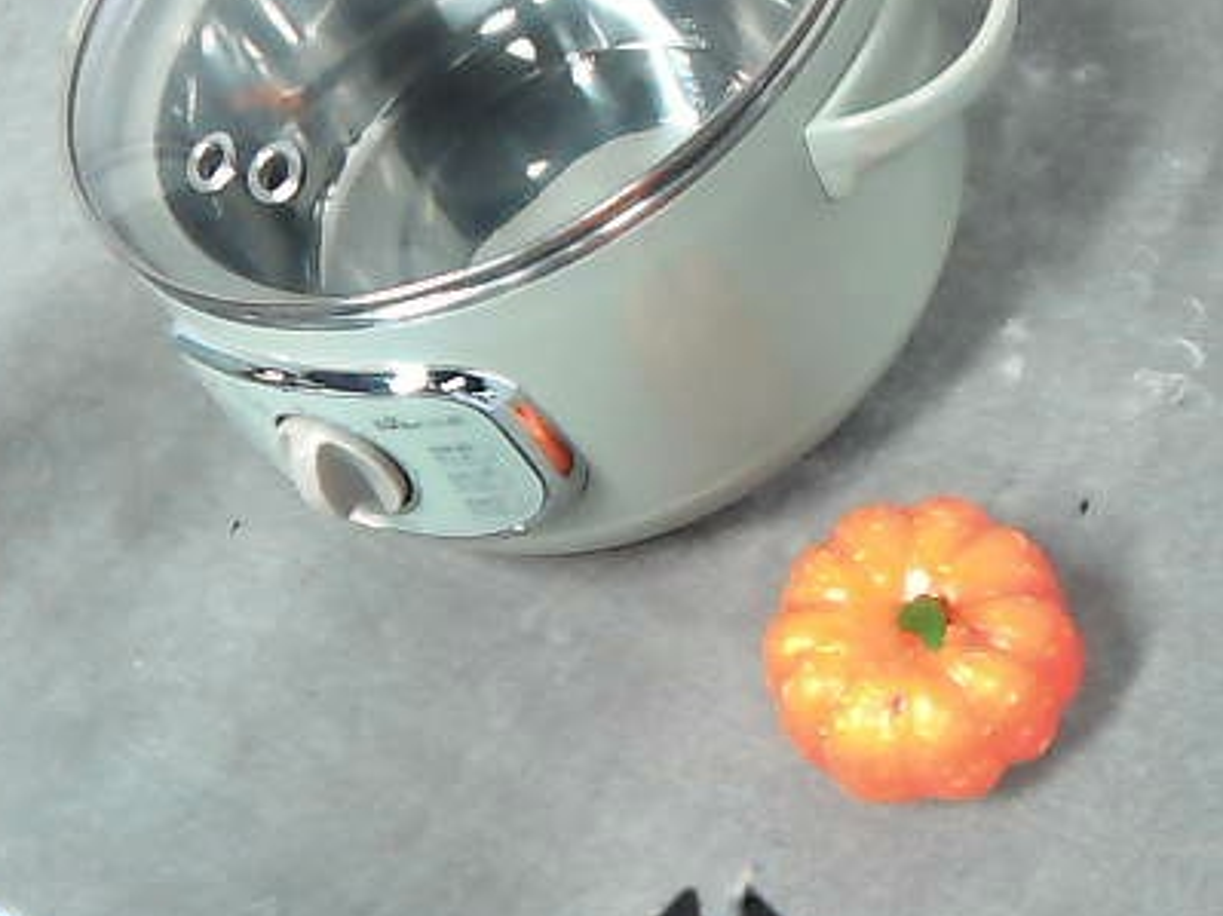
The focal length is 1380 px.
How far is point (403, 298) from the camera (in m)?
0.329
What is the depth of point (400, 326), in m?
0.334
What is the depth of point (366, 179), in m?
0.488
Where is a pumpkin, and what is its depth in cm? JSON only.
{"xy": [921, 647], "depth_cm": 34.6}
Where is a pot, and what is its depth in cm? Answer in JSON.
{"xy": [602, 261], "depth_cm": 32.6}
